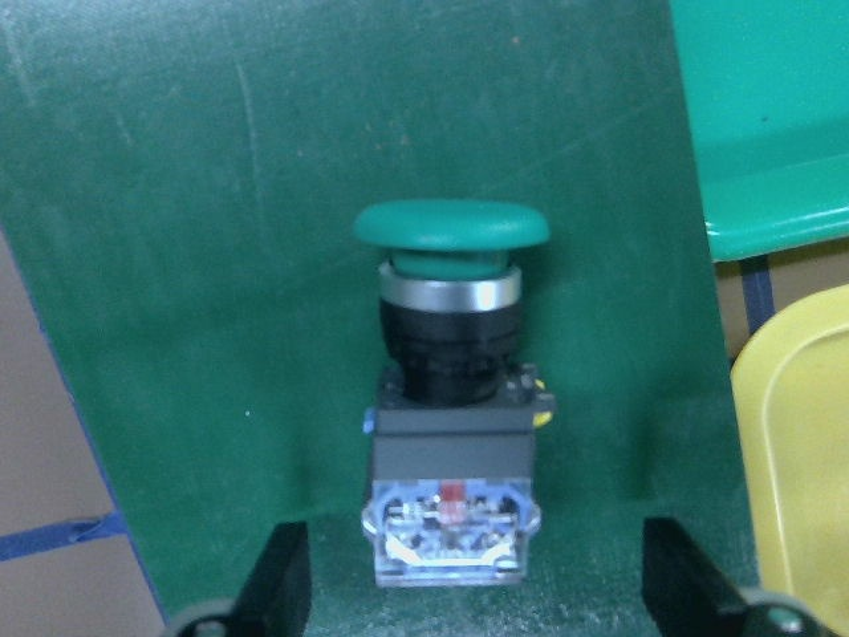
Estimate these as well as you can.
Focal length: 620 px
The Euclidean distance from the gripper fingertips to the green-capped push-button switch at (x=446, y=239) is 0.088 m.
